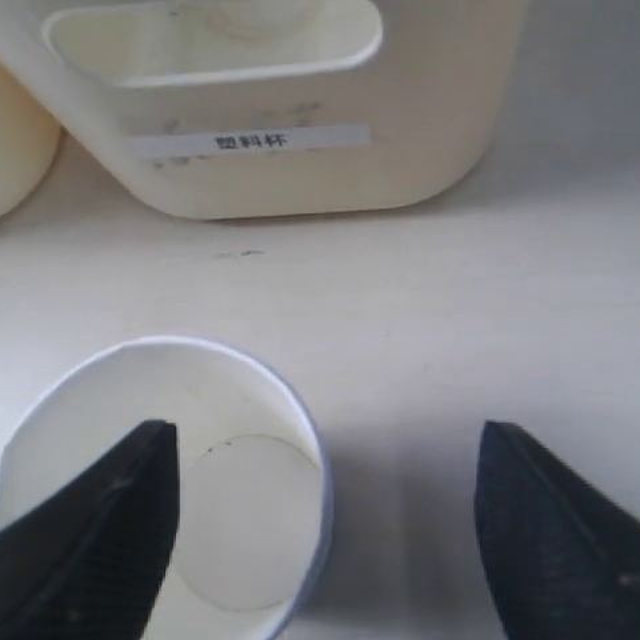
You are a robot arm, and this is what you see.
Prompt: I need to point straight at the paper cup near x=248, y=514. How much left/right, how much up/down? Give it in centimetres. Answer in JSON. Positive means left and up.
Response: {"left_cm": 2.7, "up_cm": -7.2}

Prompt: How much more forward travel do the fingers need to be level with the paper cup near x=248, y=514? Give it in centimetres. Answer in JSON.
Response: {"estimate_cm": 7.6}

